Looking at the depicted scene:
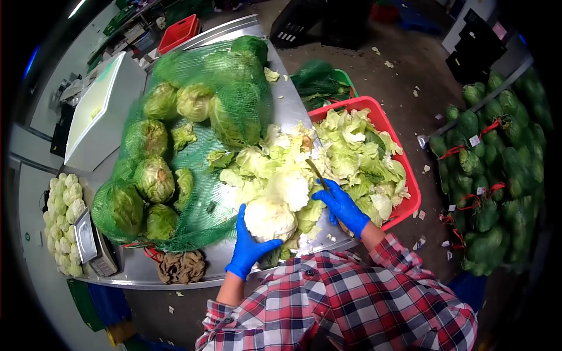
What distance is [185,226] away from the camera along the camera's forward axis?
17.49 inches

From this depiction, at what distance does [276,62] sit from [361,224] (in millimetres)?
622

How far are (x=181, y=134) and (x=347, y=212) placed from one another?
56.6 centimetres

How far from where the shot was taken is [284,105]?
55.6 centimetres

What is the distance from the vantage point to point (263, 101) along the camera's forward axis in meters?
0.44

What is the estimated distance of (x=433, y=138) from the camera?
3.310ft

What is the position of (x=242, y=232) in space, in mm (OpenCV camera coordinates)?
(-96, 130, 394)

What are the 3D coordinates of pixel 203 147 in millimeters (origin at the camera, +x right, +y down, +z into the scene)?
(-268, -93, 548)

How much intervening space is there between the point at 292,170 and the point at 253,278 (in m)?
0.31

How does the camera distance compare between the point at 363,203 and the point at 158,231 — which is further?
the point at 363,203

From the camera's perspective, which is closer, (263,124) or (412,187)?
(263,124)

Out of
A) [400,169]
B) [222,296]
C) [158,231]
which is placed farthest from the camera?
[400,169]

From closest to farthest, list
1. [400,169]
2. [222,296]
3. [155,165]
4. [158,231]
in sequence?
1. [222,296]
2. [158,231]
3. [155,165]
4. [400,169]

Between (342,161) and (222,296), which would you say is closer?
(222,296)

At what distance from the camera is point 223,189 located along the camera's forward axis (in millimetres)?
520

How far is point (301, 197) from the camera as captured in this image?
1.330ft

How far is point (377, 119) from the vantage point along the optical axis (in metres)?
0.77

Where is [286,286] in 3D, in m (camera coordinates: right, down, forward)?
(0.002, 0.171, 0.243)

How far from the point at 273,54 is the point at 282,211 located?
23.59 inches

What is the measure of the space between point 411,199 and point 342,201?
0.57 metres

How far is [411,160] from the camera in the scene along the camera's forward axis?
1214 millimetres

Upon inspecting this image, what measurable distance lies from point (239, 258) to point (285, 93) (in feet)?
1.68

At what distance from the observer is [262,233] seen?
1.248 ft
